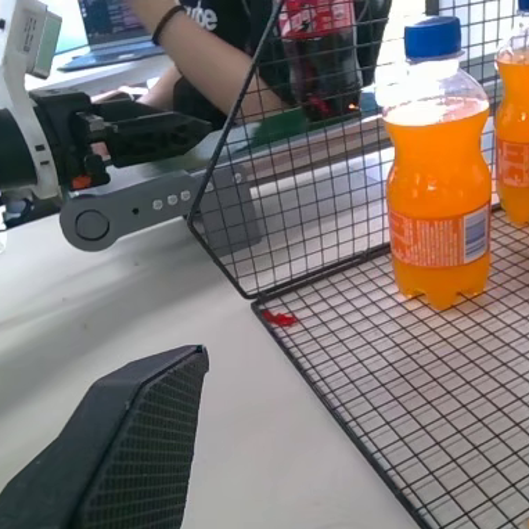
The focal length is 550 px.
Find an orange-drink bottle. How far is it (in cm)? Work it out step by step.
Position in the image: (435, 107)
Opposite edges: (393, 166), (483, 159)
Size in pixels = √((483 − 393)² + (166 − 159)²) = 90 px
Actual size ≈ 5.0 cm
Depth = focal length × actual size / size in pixels = 550 × 5.0 / 90 = 30.6 cm
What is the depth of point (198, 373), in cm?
9.6
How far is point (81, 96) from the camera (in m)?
0.36
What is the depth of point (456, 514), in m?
0.23
